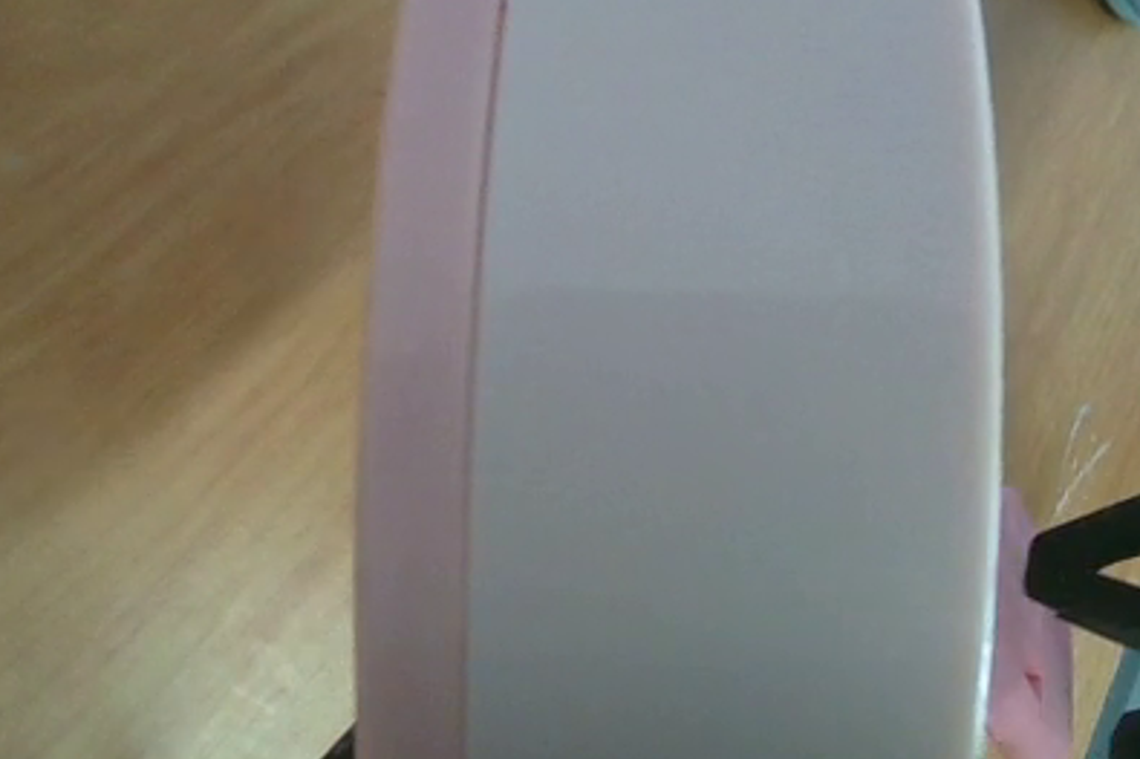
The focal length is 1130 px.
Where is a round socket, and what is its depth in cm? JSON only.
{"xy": [682, 396], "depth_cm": 5.8}
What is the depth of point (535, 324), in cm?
5.8
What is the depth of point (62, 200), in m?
0.148
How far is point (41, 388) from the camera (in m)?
0.146
